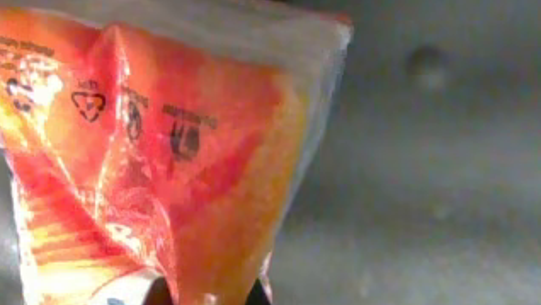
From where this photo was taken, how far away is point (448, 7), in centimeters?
8.3 centimeters.

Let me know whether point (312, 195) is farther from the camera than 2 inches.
Yes.

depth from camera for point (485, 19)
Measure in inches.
3.3 inches.

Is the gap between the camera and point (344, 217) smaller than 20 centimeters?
Yes.

